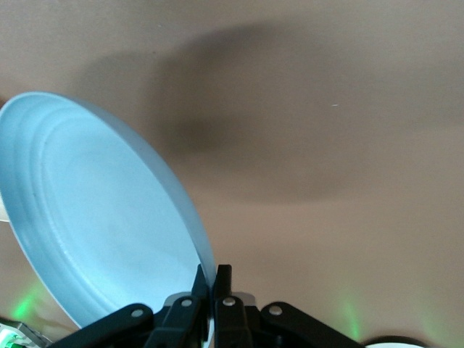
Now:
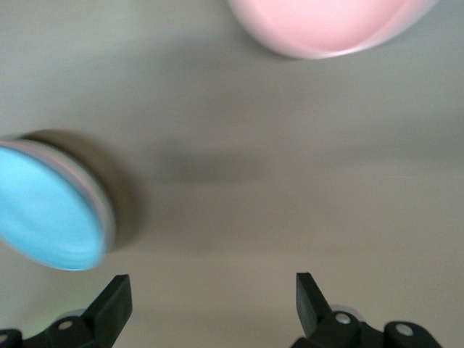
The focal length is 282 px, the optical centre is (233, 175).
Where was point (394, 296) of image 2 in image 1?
[339, 228]
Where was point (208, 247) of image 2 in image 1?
hidden
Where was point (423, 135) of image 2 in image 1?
[353, 54]
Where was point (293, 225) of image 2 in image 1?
[230, 165]
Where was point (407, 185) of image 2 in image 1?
[341, 114]
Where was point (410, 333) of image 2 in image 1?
on the gripper
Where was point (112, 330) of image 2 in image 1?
on the gripper
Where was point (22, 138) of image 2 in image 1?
out of view
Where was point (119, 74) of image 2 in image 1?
out of view
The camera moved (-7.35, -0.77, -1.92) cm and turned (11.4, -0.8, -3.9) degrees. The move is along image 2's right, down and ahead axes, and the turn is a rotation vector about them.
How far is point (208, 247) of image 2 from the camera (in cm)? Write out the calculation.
In image 1: hidden, so can't triangulate
Depth by eye: about 38.6 cm
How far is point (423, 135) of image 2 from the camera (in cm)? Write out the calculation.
In image 1: (353, 54)
Lens distortion: small
Corrected for the turn = (353, 54) rotated by (-11.4, 0.8, 3.9) degrees = (356, 123)
Parallax in x = 356 - 423 = -67 px
Pixels from centre = 356 - 233 = 123 px
Depth = (focal length * move right - pixels from centre * move ahead) / parallax = (282 * (-7.35) - 123 * (-1.92)) / (-67) = (-2072.7 - (-236.16)) / (-67) = -1836.54 / (-67) = 27.4 cm
